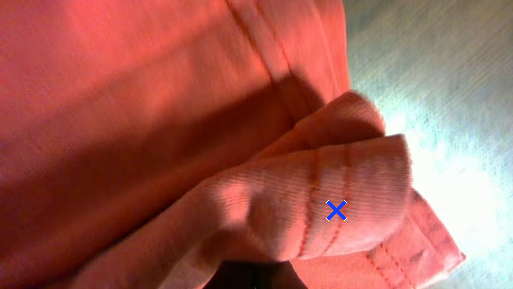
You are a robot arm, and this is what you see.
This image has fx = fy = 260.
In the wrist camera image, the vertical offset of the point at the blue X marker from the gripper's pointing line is 1.1 inches up.
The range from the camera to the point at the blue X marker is 2.7 inches.
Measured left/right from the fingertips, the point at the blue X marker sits 0.9 inches right.
